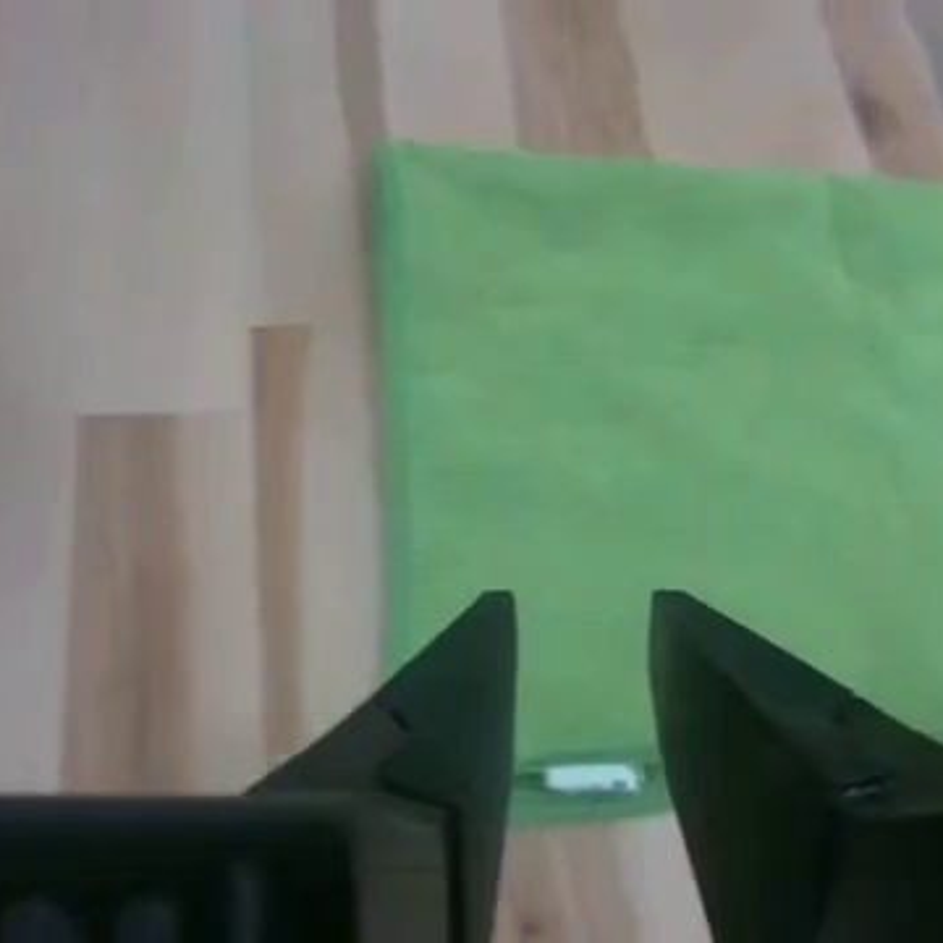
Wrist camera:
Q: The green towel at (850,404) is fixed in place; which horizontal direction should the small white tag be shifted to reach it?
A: Right
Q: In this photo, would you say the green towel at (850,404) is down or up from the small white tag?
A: Up
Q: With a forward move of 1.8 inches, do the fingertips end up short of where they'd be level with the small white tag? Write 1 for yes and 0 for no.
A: 1
